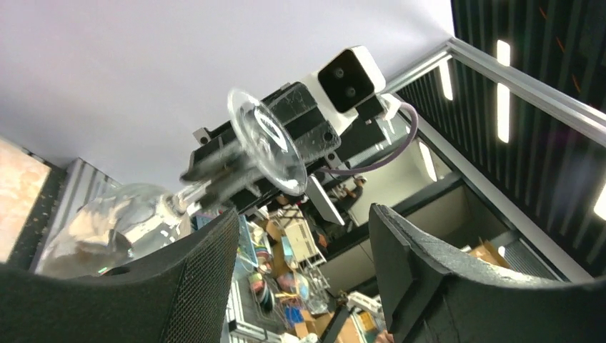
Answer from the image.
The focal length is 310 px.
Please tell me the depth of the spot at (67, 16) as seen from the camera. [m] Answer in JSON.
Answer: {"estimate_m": 0.54}
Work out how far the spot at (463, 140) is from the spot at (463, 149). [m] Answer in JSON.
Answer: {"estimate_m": 0.18}
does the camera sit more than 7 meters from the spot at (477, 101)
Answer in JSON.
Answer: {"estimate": false}
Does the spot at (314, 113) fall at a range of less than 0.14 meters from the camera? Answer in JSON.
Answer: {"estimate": false}
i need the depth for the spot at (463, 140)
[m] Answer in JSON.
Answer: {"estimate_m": 3.70}
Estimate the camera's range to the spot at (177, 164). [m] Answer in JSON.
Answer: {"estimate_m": 0.81}
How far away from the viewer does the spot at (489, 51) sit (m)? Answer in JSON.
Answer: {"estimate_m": 2.40}
